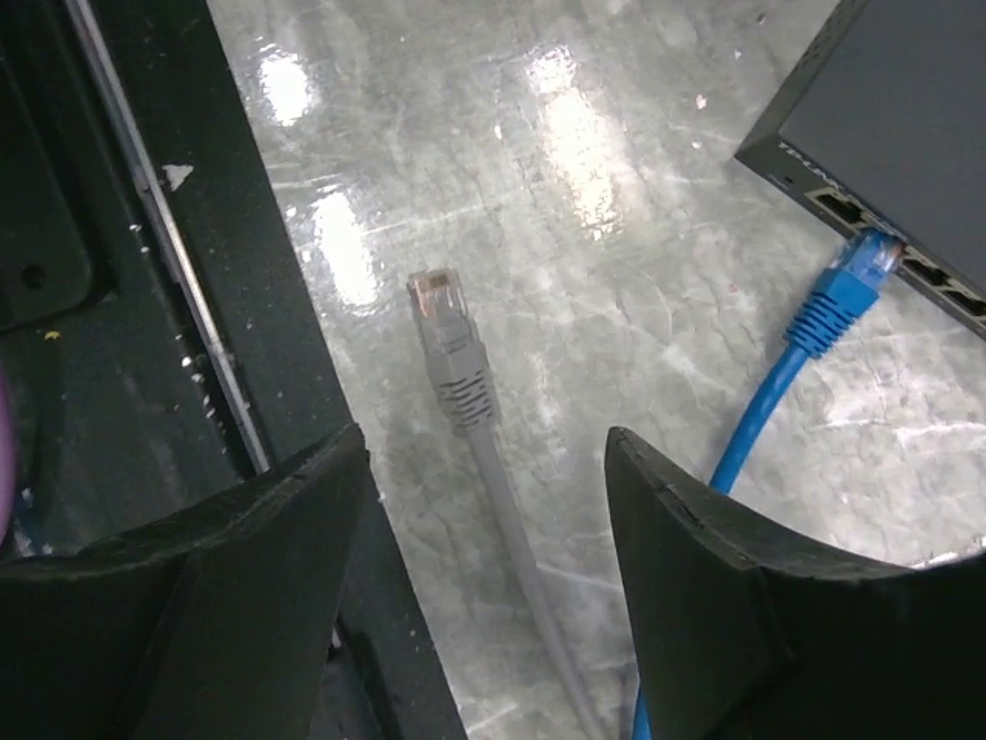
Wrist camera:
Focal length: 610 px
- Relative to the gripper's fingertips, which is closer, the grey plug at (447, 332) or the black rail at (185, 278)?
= grey plug
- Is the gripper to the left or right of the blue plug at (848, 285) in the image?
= left
